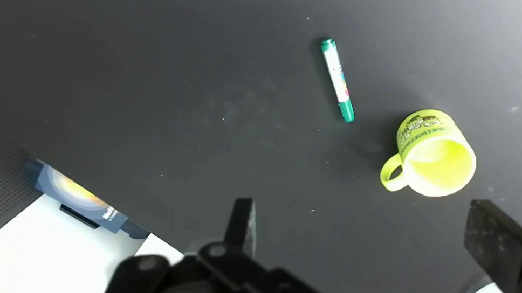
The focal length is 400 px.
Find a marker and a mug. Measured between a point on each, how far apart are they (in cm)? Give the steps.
Marker: at (328, 47), depth ≈ 52.0 cm
Mug: at (434, 156), depth ≈ 55.0 cm
Offset in the image plane ≈ 20.7 cm
Depth offset = 55.0 - 52.0 = 3.0 cm
Total distance = sqrt(offset in the image plane^2 + depth offset^2) = sqrt(20.7^2 + 3.0^2) = 20.9 cm
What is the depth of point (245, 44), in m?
0.551
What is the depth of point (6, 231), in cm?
107.3
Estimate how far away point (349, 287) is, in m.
0.748
